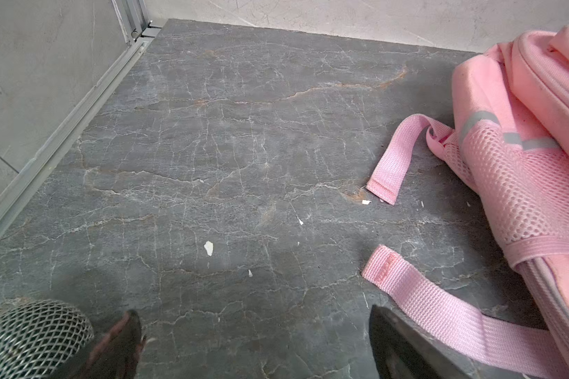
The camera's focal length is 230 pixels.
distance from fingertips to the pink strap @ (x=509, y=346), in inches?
6.2
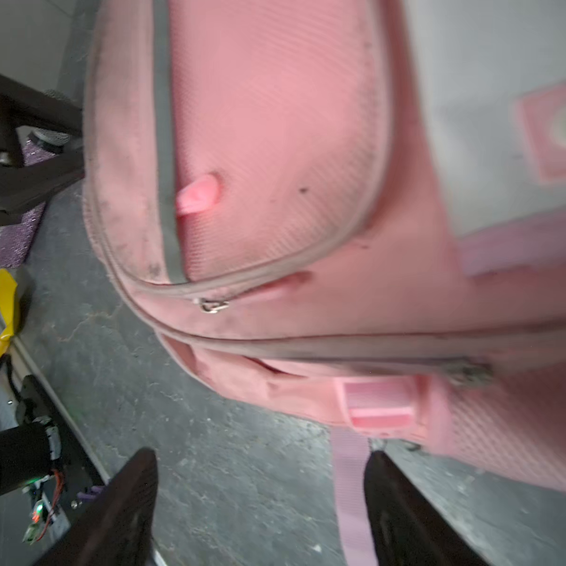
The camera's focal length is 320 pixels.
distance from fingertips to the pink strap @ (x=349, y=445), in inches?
5.0
